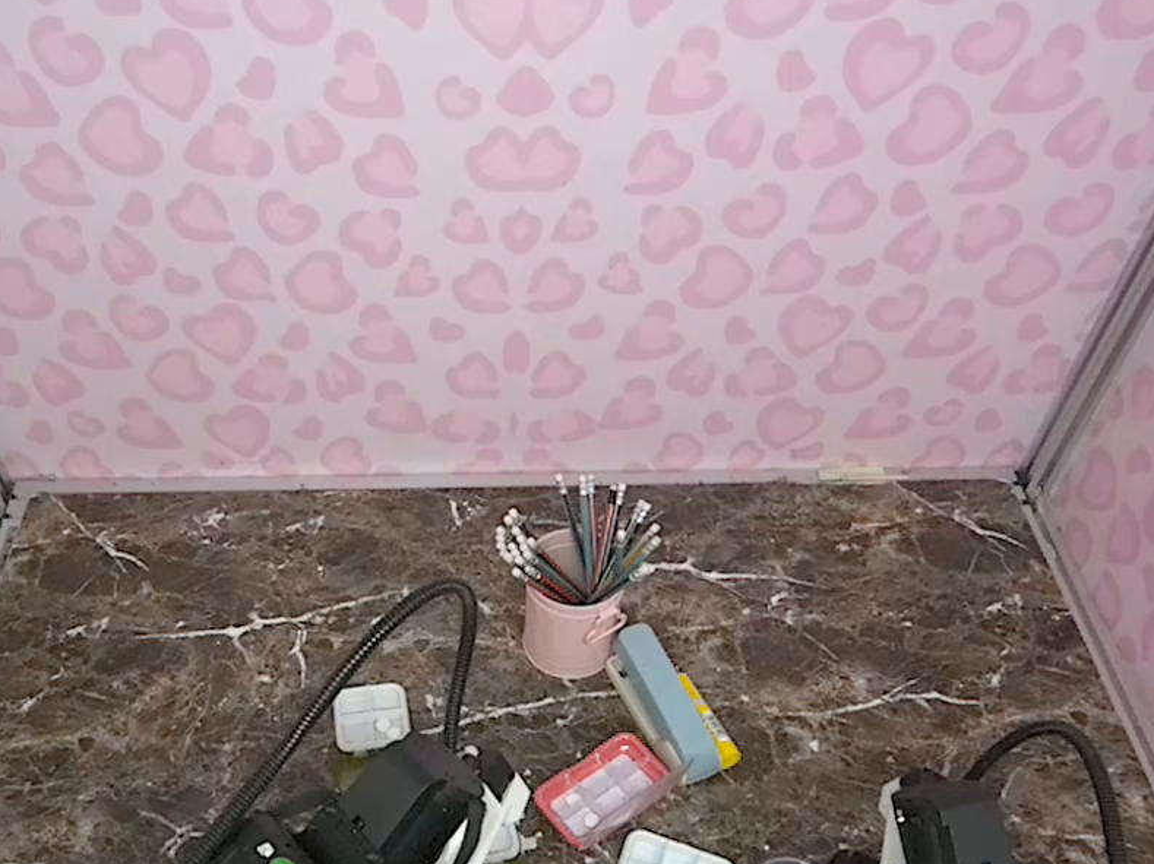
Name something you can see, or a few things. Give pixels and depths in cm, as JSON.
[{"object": "pink red rectangular pillbox", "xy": [615, 782], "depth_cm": 98.5}, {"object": "yellow glue stick", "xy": [730, 755], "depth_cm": 99.0}, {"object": "grey blue stapler", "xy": [642, 668], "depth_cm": 100.2}]
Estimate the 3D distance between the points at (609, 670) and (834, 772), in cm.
22.5
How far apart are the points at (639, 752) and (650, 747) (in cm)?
1.3
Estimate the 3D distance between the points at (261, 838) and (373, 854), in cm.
6.1
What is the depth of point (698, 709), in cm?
100.2
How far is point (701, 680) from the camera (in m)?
1.06
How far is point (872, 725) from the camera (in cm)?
103.2
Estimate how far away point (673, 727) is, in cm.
97.8
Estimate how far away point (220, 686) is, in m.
1.07
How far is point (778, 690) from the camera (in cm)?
105.7
